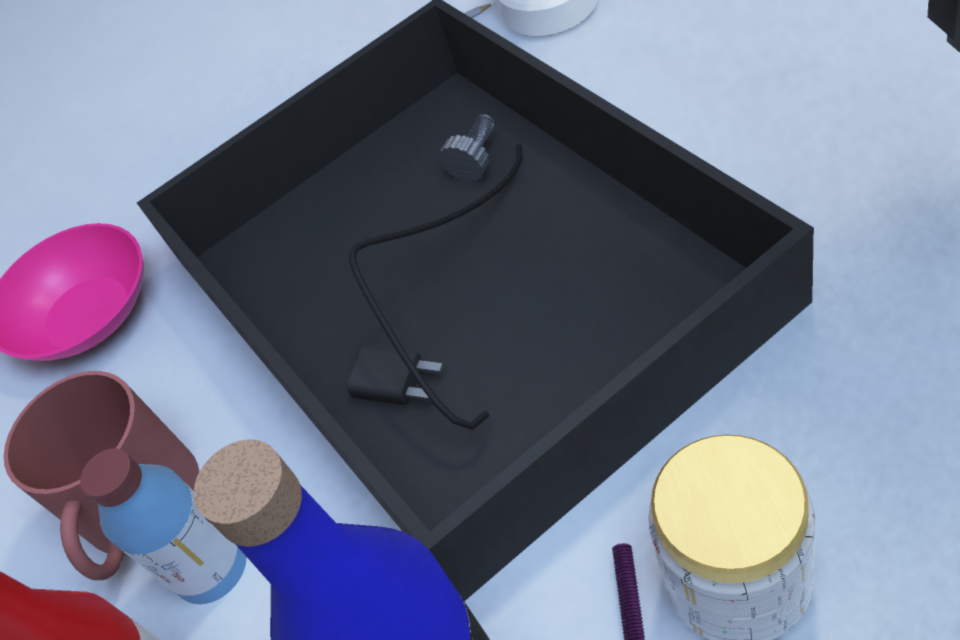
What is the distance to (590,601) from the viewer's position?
585mm

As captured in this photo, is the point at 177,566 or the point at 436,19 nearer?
the point at 177,566

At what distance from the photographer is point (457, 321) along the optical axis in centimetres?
73.0

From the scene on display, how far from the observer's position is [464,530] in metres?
0.558

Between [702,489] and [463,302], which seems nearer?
[702,489]

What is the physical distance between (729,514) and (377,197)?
17.28 inches

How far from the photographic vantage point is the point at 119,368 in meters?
0.788

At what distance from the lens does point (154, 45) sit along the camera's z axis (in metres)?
1.053

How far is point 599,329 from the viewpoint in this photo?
2.279 ft

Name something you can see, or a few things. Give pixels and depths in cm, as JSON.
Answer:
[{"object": "bolt", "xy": [468, 151], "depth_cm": 78.4}]

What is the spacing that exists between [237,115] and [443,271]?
0.312 m

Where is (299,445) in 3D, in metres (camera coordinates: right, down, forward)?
(-0.125, 0.087, 0.702)

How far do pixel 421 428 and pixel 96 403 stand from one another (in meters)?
0.222

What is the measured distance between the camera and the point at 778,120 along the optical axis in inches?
30.49

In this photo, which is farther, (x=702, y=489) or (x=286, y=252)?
(x=286, y=252)

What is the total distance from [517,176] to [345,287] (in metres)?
0.162

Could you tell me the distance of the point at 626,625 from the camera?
0.558 metres

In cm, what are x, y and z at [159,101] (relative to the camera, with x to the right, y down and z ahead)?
(-31.3, -21.4, 99.1)
